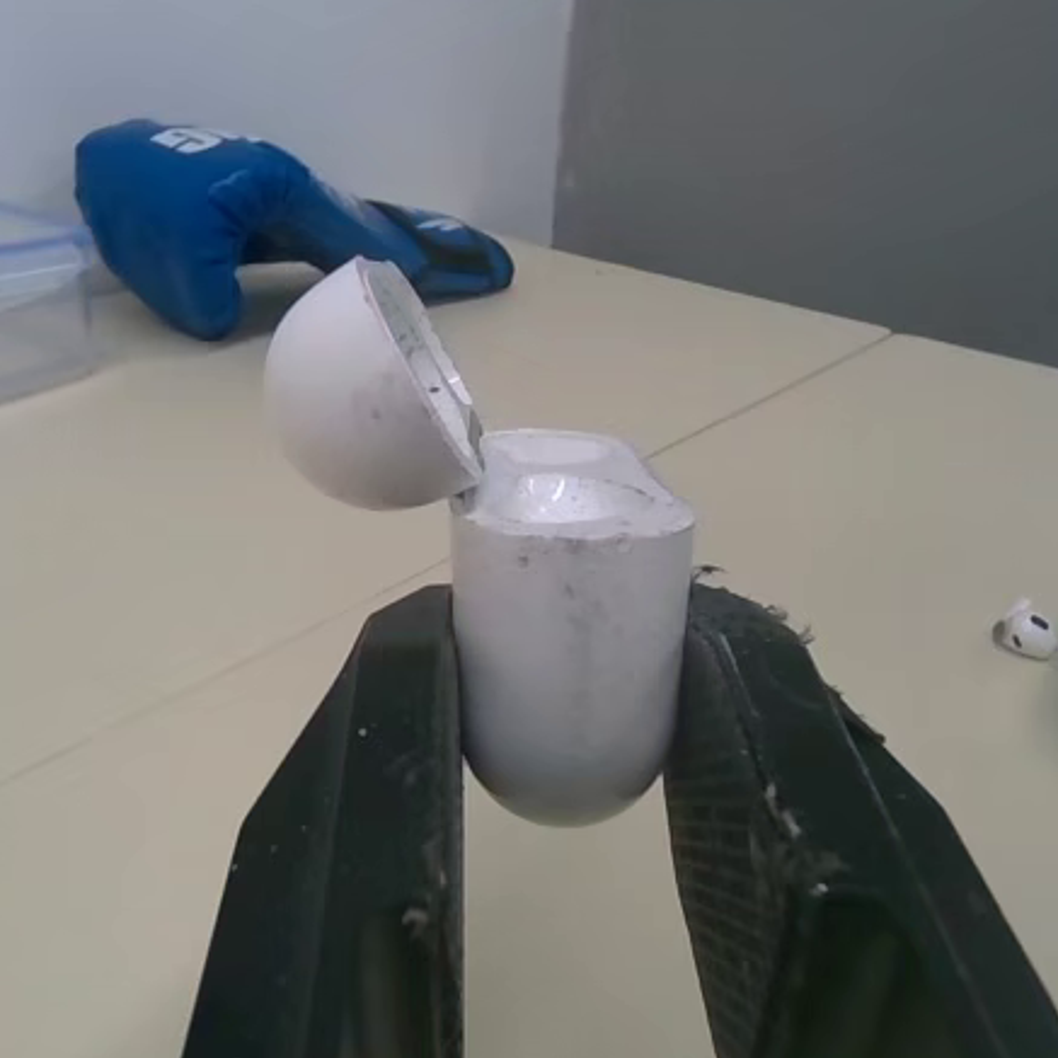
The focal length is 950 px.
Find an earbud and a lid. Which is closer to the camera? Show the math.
Earbud: pixel (1025, 630), depth ≈ 30.0 cm
Lid: pixel (374, 420), depth ≈ 7.3 cm
Comparison: 7.3 < 30.0
Answer: lid
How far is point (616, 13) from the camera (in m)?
0.827
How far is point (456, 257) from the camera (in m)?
0.664
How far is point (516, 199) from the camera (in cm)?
88.4
